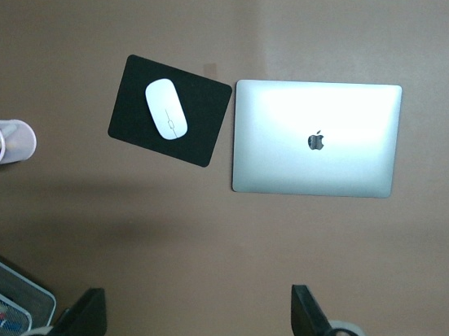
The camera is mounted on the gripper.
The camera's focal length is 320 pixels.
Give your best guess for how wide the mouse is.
55 millimetres
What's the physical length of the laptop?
301 millimetres
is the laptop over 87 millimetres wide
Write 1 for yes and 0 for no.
1
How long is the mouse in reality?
111 millimetres
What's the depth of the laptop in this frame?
591 millimetres
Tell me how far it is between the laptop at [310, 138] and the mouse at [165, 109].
274 millimetres
